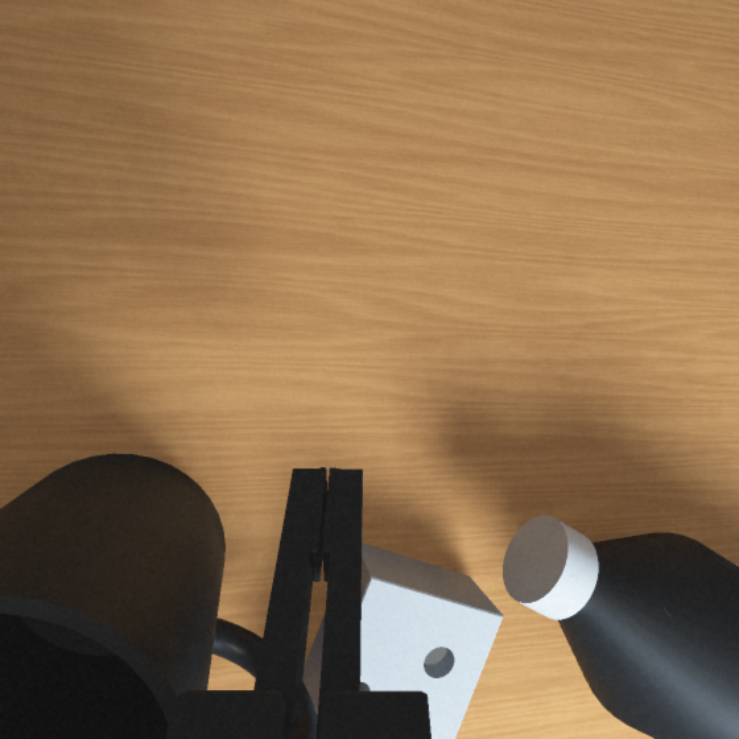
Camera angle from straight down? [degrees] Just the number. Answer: 13
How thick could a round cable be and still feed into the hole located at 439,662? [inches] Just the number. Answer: 0.4
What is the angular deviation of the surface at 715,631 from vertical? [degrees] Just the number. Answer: 53
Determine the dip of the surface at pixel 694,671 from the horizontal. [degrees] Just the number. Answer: 30
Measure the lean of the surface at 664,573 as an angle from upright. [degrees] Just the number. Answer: 31
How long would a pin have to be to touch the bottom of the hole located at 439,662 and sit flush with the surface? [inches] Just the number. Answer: 0.3
